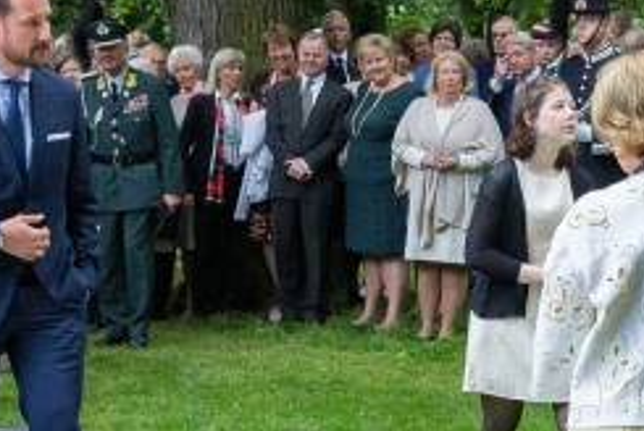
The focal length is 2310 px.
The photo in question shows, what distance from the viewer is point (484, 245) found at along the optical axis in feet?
26.8

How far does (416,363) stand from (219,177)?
117 inches

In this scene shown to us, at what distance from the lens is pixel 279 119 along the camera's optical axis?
16324 millimetres

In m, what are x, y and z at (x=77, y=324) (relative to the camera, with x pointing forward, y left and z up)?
(7.42, 0.79, -0.35)

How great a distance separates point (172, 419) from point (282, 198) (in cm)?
460

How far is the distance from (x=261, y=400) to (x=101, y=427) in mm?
1216

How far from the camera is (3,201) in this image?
24.1 feet

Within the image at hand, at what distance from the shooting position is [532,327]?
27.3 feet

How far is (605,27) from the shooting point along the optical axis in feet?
49.2

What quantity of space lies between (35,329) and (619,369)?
266 cm

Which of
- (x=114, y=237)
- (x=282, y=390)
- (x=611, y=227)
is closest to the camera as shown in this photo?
(x=611, y=227)

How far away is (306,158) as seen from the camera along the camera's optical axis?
52.9 feet

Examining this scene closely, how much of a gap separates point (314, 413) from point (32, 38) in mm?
5156

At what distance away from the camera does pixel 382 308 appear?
55.2 ft

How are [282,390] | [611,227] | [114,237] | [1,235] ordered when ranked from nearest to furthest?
[611,227] < [1,235] < [282,390] < [114,237]

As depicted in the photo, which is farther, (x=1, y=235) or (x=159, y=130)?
(x=159, y=130)

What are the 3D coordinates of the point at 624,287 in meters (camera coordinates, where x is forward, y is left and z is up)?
(5.17, -0.67, -0.16)

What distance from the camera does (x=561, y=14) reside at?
53.4ft

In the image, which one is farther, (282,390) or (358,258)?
(358,258)

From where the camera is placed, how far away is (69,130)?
7468mm

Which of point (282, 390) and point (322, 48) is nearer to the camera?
point (282, 390)

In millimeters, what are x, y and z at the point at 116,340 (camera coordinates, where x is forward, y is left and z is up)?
(15382, 1367, -831)

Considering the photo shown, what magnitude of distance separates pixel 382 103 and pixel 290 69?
819 millimetres
